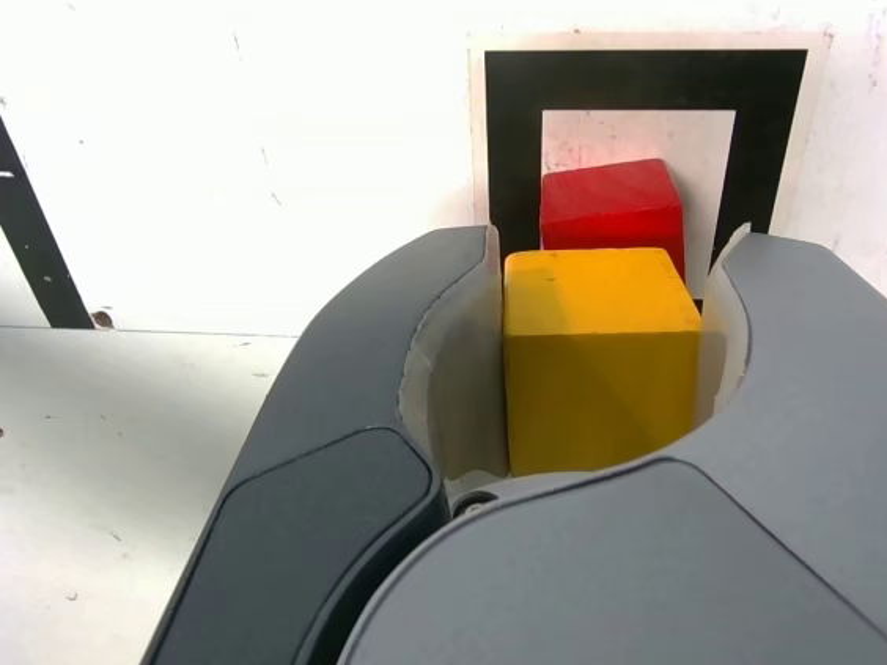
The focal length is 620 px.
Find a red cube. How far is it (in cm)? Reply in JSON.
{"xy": [612, 203], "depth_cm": 17.8}
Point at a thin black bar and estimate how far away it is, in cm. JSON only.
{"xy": [32, 233], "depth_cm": 23.6}
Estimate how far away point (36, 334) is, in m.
0.261
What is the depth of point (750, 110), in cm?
19.3
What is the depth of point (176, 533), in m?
0.325
